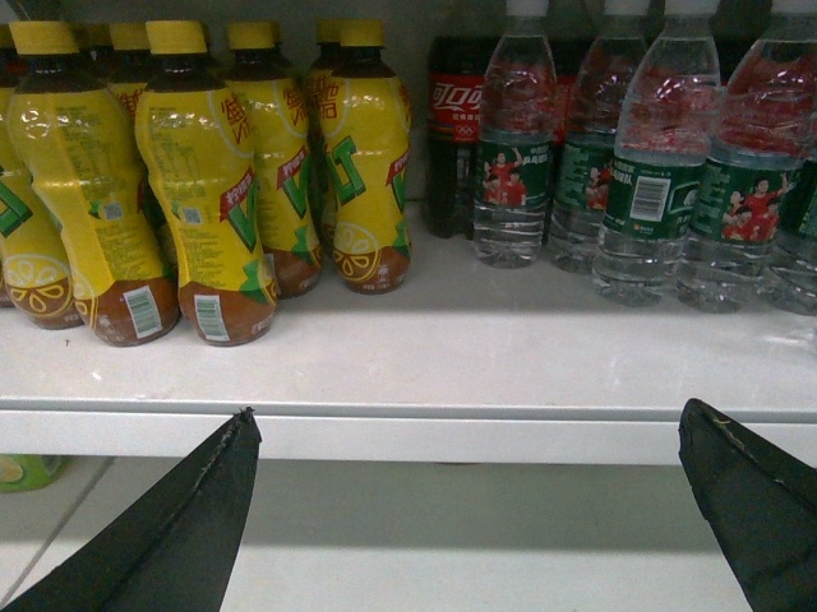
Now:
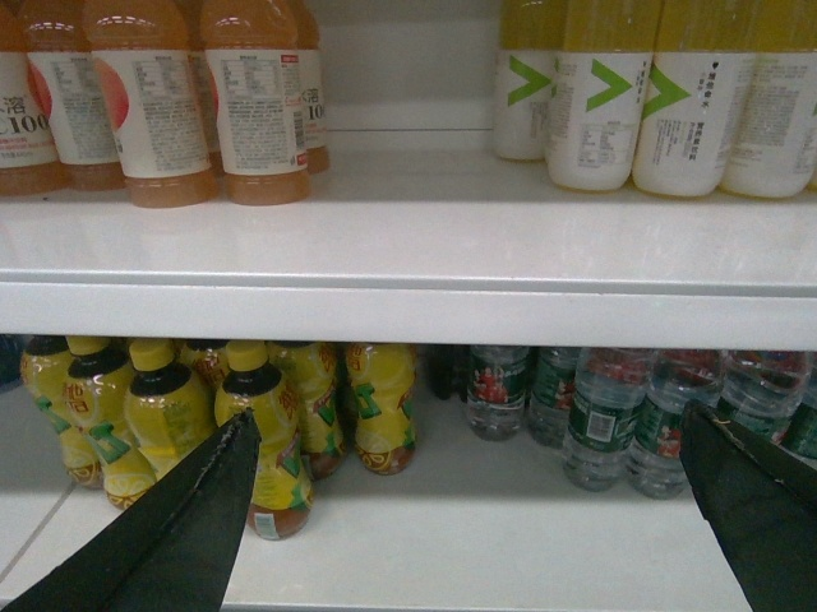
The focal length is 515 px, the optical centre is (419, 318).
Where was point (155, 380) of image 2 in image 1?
[48, 72]
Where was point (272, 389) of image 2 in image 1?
[211, 90]
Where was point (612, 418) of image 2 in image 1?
[665, 182]
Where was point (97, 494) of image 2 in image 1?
[5, 311]
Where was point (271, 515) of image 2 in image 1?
[216, 298]
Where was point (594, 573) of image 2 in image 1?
[646, 376]
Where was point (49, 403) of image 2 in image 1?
out of view
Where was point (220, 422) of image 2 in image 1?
[139, 136]
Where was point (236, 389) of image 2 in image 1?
[161, 83]
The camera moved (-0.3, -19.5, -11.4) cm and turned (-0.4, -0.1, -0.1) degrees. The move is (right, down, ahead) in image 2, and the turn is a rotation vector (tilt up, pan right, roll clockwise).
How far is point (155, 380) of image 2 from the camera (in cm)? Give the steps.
Same point in image 1: (48, 72)
Lens distortion: small
Without the rotation = (48, 72) rotated by (0.4, 0.1, 0.1) degrees = (49, 67)
Disparity in y = 67 − 380 = -313 px
Pixels from centre = 67 − 318 = -251 px
Depth = (focal length × move down − pixels from centre × move ahead) / disparity = (515 × (-19.5) − (-251) × (-11.4)) / (-313) = (-10042.5 − 2861.4) / (-313) = -12903.9 / (-313) = 41.2 cm
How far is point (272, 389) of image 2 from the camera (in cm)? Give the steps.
Same point in image 1: (211, 90)
Lens distortion: small
Without the rotation = (211, 90) rotated by (0.4, 0.1, 0.1) degrees = (212, 85)
Disparity in y = 85 − 389 = -304 px
Pixels from centre = 85 − 318 = -233 px
Depth = (focal length × move down − pixels from centre × move ahead) / disparity = (515 × (-19.5) − (-233) × (-11.4)) / (-304) = (-10042.5 − 2656.2) / (-304) = -12698.7 / (-304) = 41.8 cm
